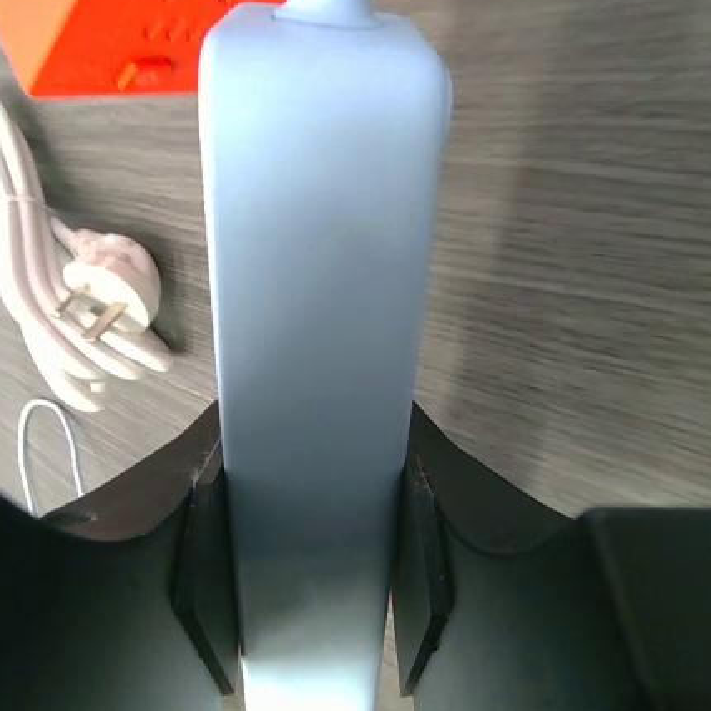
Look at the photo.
(1) How far must the fingertips go to be at the red plug at (103,9), in centimeters?
Solution: 9.9 cm.
